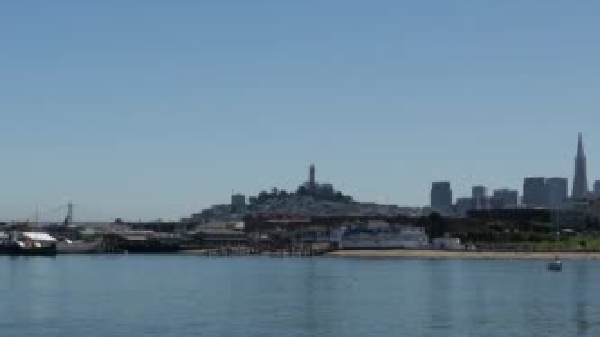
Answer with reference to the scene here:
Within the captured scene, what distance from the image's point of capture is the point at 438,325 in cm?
5893

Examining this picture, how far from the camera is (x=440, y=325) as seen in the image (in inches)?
2320

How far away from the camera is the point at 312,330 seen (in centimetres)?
5441

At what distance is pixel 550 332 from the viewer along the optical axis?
55183 millimetres
